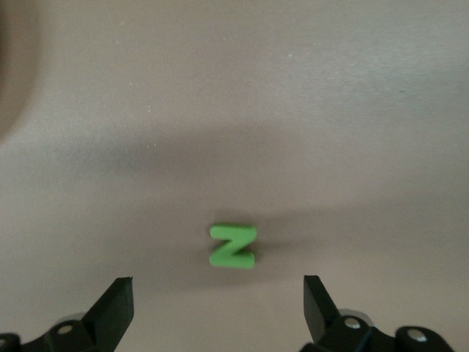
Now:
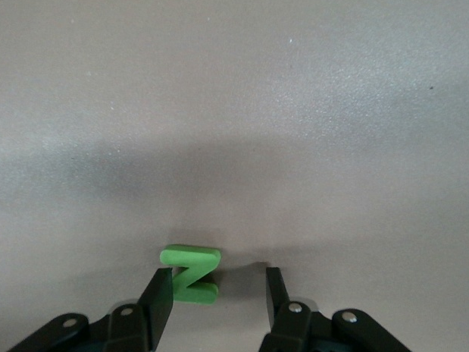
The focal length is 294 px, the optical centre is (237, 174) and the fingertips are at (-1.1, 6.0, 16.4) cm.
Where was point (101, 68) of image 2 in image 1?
[140, 79]
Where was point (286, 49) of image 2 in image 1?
[286, 62]
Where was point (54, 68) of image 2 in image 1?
[103, 80]
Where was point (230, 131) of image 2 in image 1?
[243, 128]
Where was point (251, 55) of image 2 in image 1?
[258, 67]
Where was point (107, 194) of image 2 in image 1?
[148, 179]
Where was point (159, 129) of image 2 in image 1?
[187, 126]
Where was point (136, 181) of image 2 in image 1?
[170, 168]
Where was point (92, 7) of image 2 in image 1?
[132, 31]
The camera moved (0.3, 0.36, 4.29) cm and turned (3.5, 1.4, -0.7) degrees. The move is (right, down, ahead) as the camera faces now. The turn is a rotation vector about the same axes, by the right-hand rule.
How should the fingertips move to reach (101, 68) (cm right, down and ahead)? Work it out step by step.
Same point in image 1: (140, 79)
Lens distortion: small
Corrected for the turn = (140, 79) rotated by (-3.5, -1.4, 0.7) degrees = (135, 97)
Shift in x = 135 - 101 = 34 px
Pixels from centre = 135 - 237 = -102 px
Depth = (focal length * move right - pixels from centre * move ahead) / shift = (294 * 0.3 - (-102) * 4.29) / 34 = (88.2 - (-437.58)) / 34 = 525.78 / 34 = 15.5 cm
Right of the camera ~ -7.3 cm
Down from the camera ~ -5.7 cm
Offset = (right, down, depth) - fingertips = (-7.3, -5.7, 15.5) - (-1.1, 6.0, 16.4) = (-6.2, -11.7, -0.9) cm
Would closing now pinch that exact spot? no
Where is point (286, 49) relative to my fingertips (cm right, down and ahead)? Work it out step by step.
Same point in image 1: (286, 62)
Lens distortion: small
Corrected for the turn = (286, 62) rotated by (-3.5, -1.4, 0.7) degrees = (279, 83)
Shift in y = 83 - 49 = 34 px
Pixels from centre = 83 - 174 = -91 px
Depth = (focal length * move down - pixels from centre * move ahead) / shift = (294 * 0.36 - (-91) * 4.29) / 34 = (105.84 - (-390.39)) / 34 = 496.23 / 34 = 14.6 cm
Right of the camera = (x - centre x) * depth / focal length = (286 - 237) * 14.6 / 294 = 2.4 cm
Down from the camera = (y - centre y) * depth / focal length = (49 - 174) * 14.6 / 294 = -6.2 cm
Offset = (right, down, depth) - fingertips = (2.4, -6.2, 14.6) - (-1.1, 6.0, 16.4) = (3.5, -12.2, -1.8) cm
Would closing now pinch that exact spot? no
